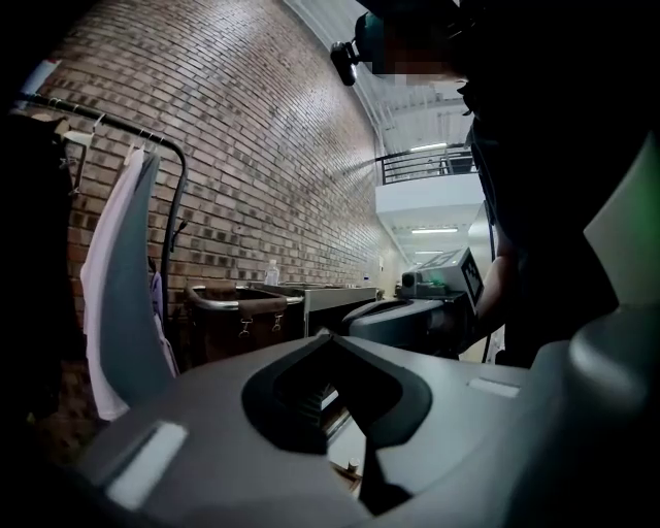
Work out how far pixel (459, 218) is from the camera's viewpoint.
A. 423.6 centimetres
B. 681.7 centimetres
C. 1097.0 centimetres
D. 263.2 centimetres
D. 263.2 centimetres
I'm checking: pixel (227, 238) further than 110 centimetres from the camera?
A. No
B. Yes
A. No
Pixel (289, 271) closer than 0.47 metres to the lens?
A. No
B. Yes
A. No
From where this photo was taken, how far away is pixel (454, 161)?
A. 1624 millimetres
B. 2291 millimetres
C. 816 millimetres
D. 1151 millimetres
B. 2291 millimetres
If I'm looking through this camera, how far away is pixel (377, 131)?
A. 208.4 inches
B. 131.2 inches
B. 131.2 inches
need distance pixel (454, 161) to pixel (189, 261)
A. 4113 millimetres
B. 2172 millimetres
A. 4113 millimetres
